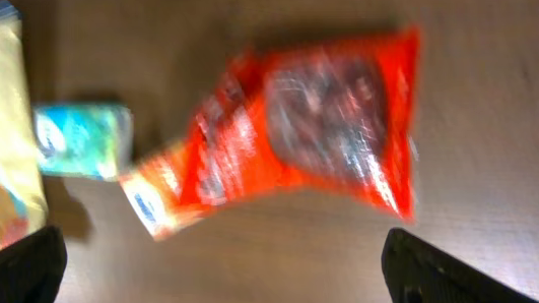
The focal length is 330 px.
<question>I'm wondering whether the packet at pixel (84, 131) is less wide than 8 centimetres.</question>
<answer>yes</answer>
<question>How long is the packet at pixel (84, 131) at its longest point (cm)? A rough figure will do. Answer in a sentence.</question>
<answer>In real life, the packet at pixel (84, 131) is about 8 centimetres long.</answer>
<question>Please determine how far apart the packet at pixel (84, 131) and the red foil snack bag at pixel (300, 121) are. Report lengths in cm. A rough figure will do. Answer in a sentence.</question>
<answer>A straight line from the packet at pixel (84, 131) to the red foil snack bag at pixel (300, 121) would be 16 centimetres long.</answer>
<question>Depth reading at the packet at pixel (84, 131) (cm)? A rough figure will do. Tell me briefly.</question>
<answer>The packet at pixel (84, 131) sits 25 centimetres from the camera.</answer>
